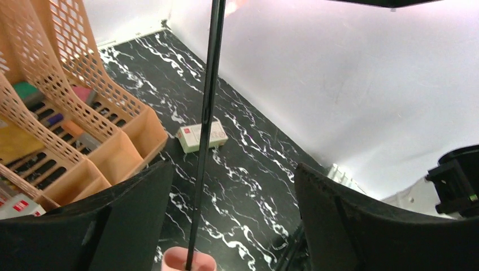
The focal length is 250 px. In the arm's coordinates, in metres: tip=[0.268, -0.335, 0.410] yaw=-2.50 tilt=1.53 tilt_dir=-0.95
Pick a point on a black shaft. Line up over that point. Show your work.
Black shaft: pixel (217, 21)
Where the gripper would land: (147, 267)
Error right in the image ≈ -0.029 m, after correcting for the viewing angle (in raw pixels, the point is right of the landing spot)
Error up in the image ≈ 0.075 m
Image right, in the arm's axes = (cos(yaw), sin(yaw)) = (cos(-2.50), sin(-2.50)) = (-0.801, -0.598)
Image up, in the arm's axes = (-sin(yaw), cos(yaw)) = (0.598, -0.801)
Move = error right × image right + error up × image up = -0.029 × (-0.801, -0.598) + 0.075 × (0.598, -0.801) = (0.068, -0.043) m
Goal = tip + move = (0.268, -0.335) + (0.068, -0.043) = (0.336, -0.378) m
Distance to move = √(0.068² + (-0.043)²) = 0.080 m
Lined up to begin with (within 0.02 m)? 0.080 ≥ 0.02, so no
